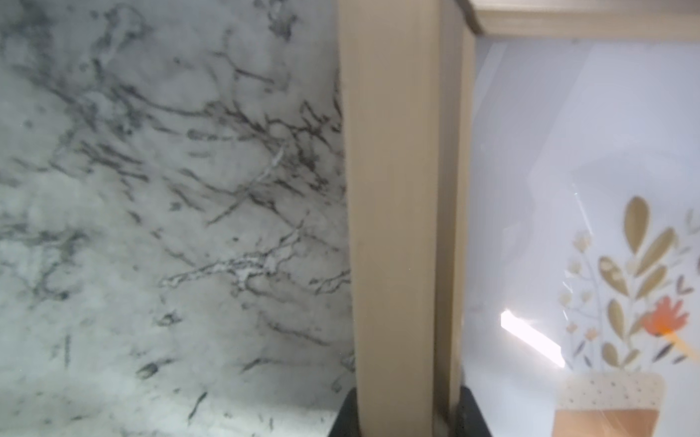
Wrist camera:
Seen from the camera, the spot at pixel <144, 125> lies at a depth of 7.9 cm.
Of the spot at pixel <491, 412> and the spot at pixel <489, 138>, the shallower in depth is the spot at pixel <489, 138>.
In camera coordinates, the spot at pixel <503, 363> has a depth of 8.6 cm.
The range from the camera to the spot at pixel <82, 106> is 7.9 cm.
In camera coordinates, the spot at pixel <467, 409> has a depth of 7.0 cm.
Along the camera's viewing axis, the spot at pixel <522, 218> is 7.4 cm out.
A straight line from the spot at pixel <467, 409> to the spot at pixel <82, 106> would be 10.1 cm long.
